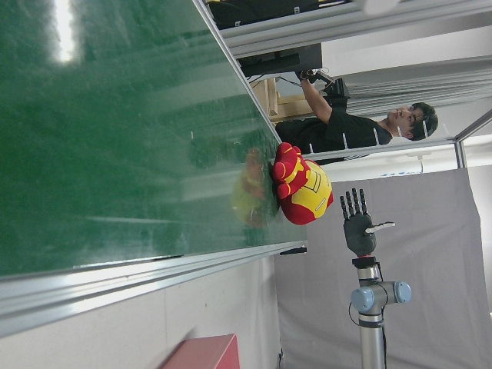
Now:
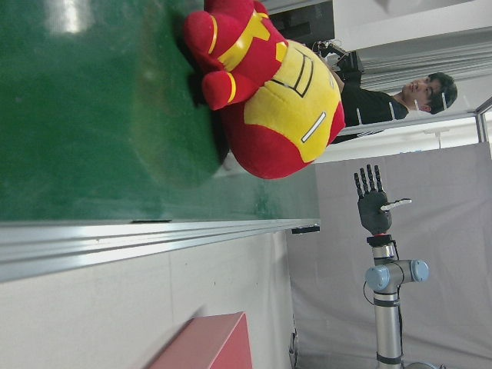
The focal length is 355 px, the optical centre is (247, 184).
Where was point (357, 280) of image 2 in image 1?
[342, 301]
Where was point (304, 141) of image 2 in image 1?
moved
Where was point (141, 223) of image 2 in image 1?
[161, 260]
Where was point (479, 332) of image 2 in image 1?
[460, 353]
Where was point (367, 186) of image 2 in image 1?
[353, 209]
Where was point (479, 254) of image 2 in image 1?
[459, 276]
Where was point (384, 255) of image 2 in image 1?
[369, 277]
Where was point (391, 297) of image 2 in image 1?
[376, 318]
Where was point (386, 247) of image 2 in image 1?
[370, 269]
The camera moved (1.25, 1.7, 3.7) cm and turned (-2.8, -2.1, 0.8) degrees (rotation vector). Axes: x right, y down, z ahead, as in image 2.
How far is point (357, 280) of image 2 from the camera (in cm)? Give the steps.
In image 1: (342, 301)
Lens distortion: small
With the camera's turn undone = (342, 301) rotated by (2.8, 2.1, -0.8) degrees = (356, 282)
Shift in y = 282 − 280 = 2 px, too small to triangulate
Estimated depth ≈ 167.6 cm
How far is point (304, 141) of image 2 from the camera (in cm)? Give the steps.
In image 1: it moved, so can't triangulate
Estimated depth ≈ 34.8 cm
